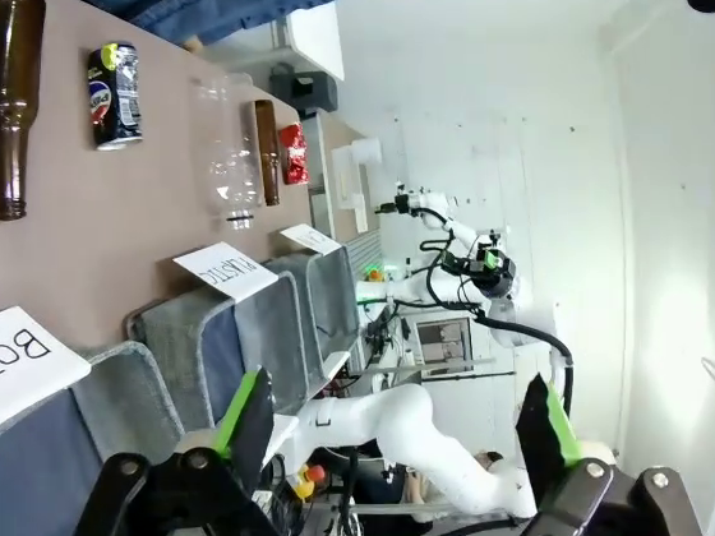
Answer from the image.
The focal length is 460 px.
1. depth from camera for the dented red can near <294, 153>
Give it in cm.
93.3 cm
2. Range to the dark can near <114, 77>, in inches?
14.9 in
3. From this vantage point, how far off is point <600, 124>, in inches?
101.2 in
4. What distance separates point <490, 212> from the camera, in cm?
276.6 cm
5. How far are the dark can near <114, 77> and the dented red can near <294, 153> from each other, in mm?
568 mm
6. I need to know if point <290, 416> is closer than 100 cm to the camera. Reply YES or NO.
YES
